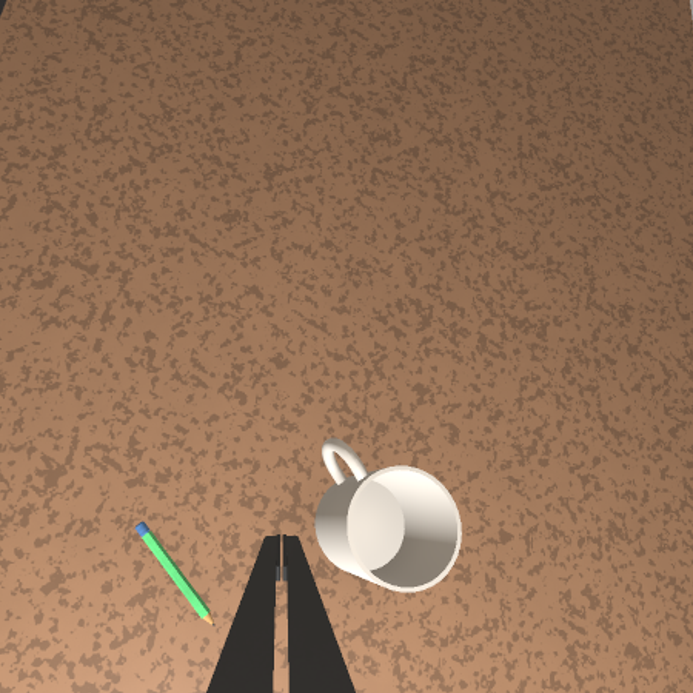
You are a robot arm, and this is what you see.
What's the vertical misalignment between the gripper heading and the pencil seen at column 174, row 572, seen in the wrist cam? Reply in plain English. The gripper's vertical error to the pencil seen at column 174, row 572, expressed in its own frame, is 13.4cm down.
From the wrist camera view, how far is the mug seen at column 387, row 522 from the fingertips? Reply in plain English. The straight-line distance between the gripper tips and the mug seen at column 387, row 522 is 32.1cm.
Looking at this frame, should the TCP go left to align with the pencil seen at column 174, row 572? yes
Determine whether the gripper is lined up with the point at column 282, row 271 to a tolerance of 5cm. no
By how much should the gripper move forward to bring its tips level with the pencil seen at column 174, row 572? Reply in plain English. In the gripper's forward direction, the gap from the tips to the pencil seen at column 174, row 572 measures 24.5cm.
